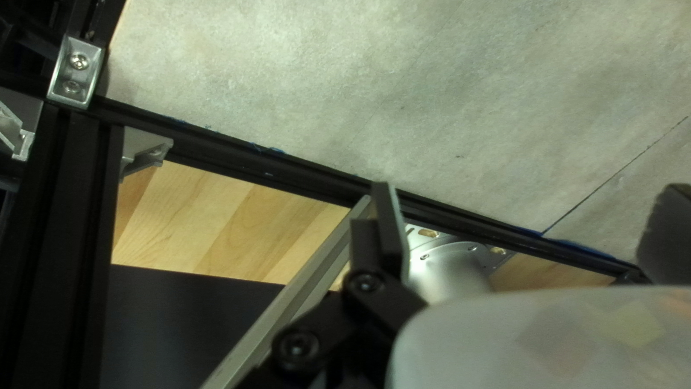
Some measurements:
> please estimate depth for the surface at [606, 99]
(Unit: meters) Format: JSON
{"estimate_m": 0.389}
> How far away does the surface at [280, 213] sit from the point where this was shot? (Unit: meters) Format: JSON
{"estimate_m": 0.383}
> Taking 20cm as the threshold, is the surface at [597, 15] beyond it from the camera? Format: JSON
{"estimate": true}
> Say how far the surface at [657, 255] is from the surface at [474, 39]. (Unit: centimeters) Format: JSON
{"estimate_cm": 19.9}
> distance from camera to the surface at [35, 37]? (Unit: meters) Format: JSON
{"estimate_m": 0.326}
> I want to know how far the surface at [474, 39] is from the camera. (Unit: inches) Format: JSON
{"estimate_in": 11.9}
